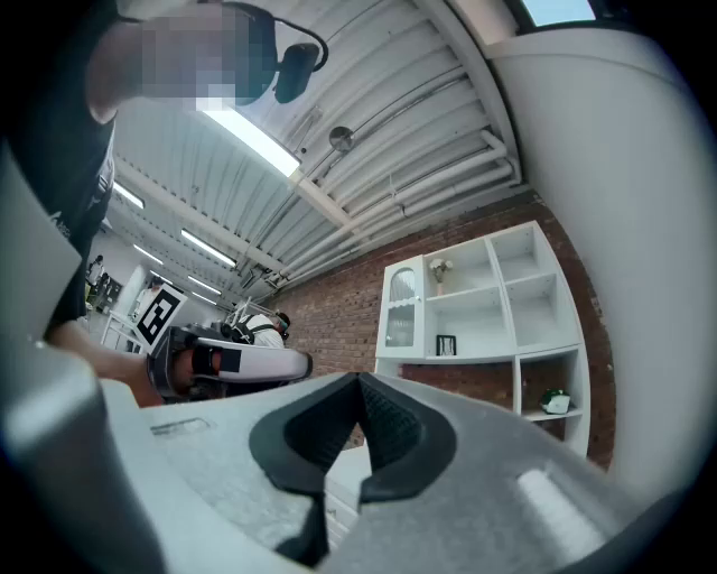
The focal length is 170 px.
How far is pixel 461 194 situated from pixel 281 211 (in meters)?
2.393

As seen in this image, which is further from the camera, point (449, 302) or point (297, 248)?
point (297, 248)

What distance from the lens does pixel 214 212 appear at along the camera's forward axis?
101.78 inches

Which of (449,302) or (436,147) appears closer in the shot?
(449,302)

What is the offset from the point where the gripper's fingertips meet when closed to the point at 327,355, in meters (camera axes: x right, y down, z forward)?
(-0.323, 0.726, 1.690)

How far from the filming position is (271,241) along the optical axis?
3.099 m

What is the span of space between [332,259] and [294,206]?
969mm

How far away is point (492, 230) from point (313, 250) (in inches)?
83.76

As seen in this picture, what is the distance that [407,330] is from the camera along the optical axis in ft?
3.065

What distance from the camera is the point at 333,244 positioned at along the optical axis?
2.343 m

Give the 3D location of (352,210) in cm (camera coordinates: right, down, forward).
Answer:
(-6.8, -101.9, 217.0)

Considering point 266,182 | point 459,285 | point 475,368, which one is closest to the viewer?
point 475,368

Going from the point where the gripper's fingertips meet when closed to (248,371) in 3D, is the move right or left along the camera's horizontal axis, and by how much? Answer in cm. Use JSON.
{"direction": "left", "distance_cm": 8.4}

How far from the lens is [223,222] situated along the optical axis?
2.818m

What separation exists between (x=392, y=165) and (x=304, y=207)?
135.5cm

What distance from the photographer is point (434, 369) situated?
99.6cm

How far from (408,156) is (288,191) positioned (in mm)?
1573

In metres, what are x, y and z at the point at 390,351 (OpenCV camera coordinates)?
(0.191, 0.378, 0.935)

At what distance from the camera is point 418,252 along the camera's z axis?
1614mm

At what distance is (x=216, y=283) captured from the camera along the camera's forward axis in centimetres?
462.9

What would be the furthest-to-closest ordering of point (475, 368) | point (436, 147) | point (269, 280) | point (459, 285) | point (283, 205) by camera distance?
1. point (269, 280)
2. point (283, 205)
3. point (436, 147)
4. point (459, 285)
5. point (475, 368)

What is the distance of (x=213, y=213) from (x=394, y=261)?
3555 millimetres

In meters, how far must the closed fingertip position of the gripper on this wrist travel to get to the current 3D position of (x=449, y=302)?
0.971

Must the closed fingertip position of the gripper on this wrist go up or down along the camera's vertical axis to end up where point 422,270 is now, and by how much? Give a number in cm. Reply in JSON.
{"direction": "up", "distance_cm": 15.0}

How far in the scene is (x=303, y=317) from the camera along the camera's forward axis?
260.2cm

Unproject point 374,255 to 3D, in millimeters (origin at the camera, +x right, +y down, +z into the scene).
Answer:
(219, -390, 2111)
